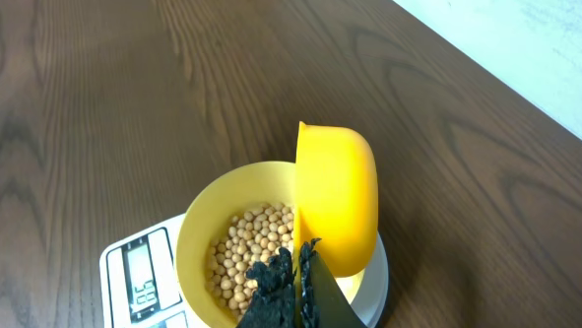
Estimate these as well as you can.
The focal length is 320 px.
Q: which is nearer, point [351, 291] or point [214, 148]
A: point [351, 291]
Q: What's the depth to point [204, 247] in cm? Round it.
A: 23 cm
Q: between point [54, 300] and point [95, 164] which is further from camera
A: point [95, 164]
Q: Camera-wise, point [321, 280] or point [575, 136], which is closer?
A: point [321, 280]
